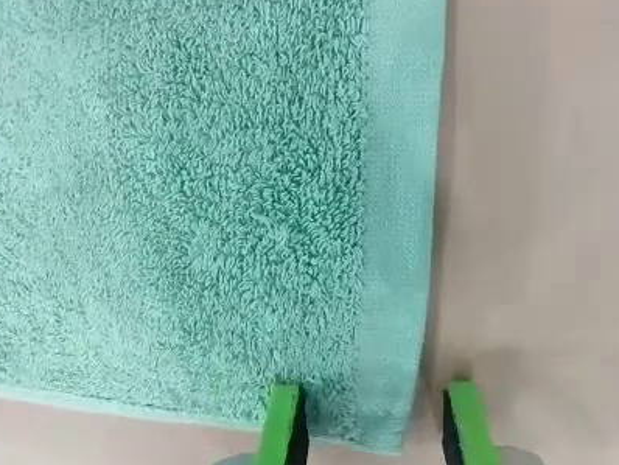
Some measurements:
Query: Taking depth into account, what's the distance between point 524,279 and point 98,55 (cm)?
Result: 12.3 cm.
Query: Depth to point 98,55, please. In cm, please.
Result: 13.4 cm.
Query: Give the depth of point 257,83 relative to the camera. In cm, please.
Result: 13.0 cm.
Query: quick check: point 171,193 or point 64,397 closer to cam?
Result: Point 171,193.
Query: How far does the camera sit from point 61,126 (cm)?
Result: 14.3 cm.
Query: Under 7 cm from the camera, point 367,341?
Result: Nope.
Query: What distance separates point 524,279 from the camera (cm)?
Result: 13.4 cm.
Query: Taking depth into account, what's the distance between point 64,397 and point 367,341 (cm)?
Result: 10.4 cm.
